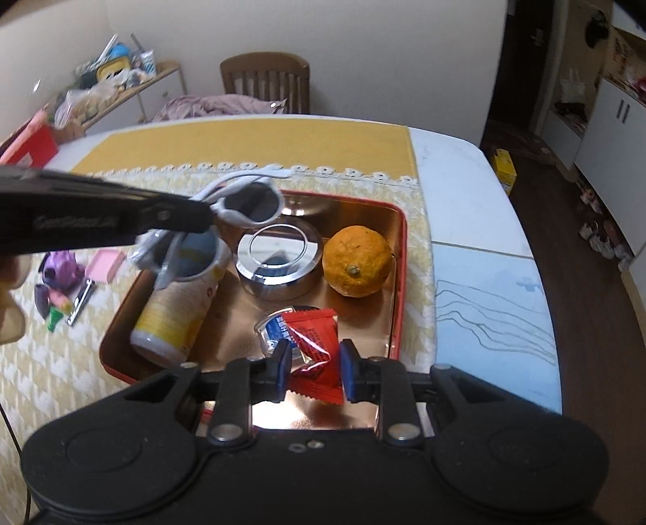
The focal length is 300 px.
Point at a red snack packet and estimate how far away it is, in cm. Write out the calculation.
Position in the image: (313, 328)
Edge pixels: (308, 310), (316, 398)
Apparent size = sqrt((316 - 308)**2 + (398 - 310)**2) = 88 px
Real size ~ 4.2 cm
Distance = focal length * real size / apparent size = 300 * 4.2 / 88 = 14.3 cm
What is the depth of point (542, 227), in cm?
135.9
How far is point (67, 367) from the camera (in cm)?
20.8
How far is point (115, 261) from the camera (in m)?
0.281
